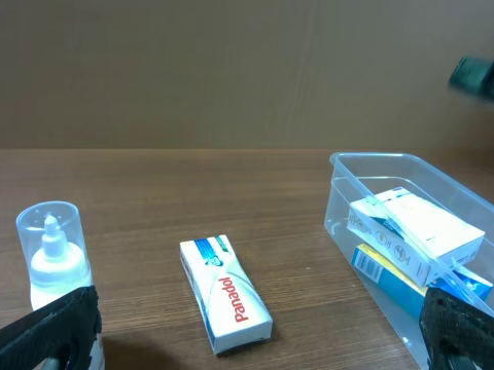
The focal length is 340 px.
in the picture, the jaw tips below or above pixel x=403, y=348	above
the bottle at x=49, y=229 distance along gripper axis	82 millimetres
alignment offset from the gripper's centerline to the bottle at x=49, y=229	116 millimetres to the left / 29 millimetres down
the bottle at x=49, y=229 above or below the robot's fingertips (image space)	above
